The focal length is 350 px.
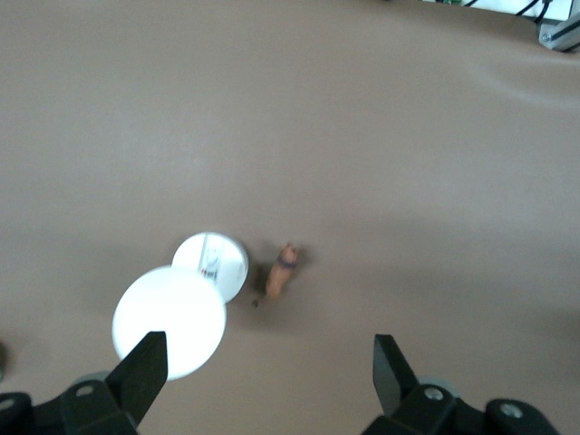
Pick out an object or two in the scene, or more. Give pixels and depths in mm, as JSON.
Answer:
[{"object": "lion statue", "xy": [282, 272], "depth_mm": 528}]

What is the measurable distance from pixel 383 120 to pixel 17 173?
61.4 cm

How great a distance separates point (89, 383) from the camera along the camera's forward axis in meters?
0.109

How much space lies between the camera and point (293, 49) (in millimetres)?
562

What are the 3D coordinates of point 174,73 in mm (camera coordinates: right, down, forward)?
(-192, -239, 567)

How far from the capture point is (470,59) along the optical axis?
22.11 inches

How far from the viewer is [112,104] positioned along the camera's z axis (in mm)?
571

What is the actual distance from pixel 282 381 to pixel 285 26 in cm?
59.2

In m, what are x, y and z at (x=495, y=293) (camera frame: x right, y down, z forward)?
(0.345, 0.122, 0.594)

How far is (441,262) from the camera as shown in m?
0.590

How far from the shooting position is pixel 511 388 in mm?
607

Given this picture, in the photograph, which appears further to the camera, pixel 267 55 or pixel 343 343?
pixel 343 343

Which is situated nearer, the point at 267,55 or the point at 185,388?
the point at 267,55

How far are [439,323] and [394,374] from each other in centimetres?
54.1

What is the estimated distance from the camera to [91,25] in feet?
1.839

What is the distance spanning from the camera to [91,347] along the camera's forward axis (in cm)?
60.7

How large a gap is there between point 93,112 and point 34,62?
12.1 centimetres
